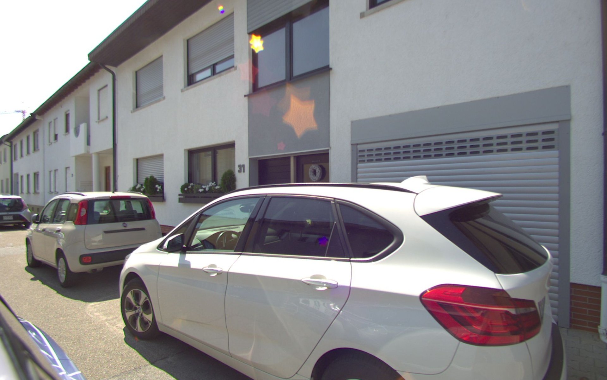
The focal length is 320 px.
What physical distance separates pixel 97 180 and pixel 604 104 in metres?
15.7

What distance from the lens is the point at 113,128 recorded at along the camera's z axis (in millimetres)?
11412

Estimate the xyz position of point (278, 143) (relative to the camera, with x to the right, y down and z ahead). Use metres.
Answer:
(-0.38, -0.83, 5.97)

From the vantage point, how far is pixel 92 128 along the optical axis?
52.0ft

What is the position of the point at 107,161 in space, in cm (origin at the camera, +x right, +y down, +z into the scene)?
(-955, -131, 1571)

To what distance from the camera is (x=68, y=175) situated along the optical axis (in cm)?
1624

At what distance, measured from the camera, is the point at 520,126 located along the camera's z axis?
3551mm

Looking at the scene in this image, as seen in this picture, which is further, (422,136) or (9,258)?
(9,258)

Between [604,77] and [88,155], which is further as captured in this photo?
[88,155]

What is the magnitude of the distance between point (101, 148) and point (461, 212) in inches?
561

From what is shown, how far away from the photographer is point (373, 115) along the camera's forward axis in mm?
4679

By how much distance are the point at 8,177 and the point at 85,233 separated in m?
33.1

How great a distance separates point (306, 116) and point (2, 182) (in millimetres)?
40966

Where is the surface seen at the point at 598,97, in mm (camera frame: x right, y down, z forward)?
(2947, -876, 3098)

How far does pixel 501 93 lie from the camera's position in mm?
3635

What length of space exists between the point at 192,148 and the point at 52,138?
1550cm

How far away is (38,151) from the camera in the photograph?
821 inches

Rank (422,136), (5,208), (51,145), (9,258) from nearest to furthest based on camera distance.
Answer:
(422,136) < (9,258) < (5,208) < (51,145)

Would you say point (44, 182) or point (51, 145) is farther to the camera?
point (44, 182)

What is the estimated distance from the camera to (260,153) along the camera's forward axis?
632 centimetres

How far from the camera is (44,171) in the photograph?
1986cm

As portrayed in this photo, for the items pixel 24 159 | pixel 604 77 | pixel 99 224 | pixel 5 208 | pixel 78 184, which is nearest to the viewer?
pixel 604 77

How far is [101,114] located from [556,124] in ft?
47.9
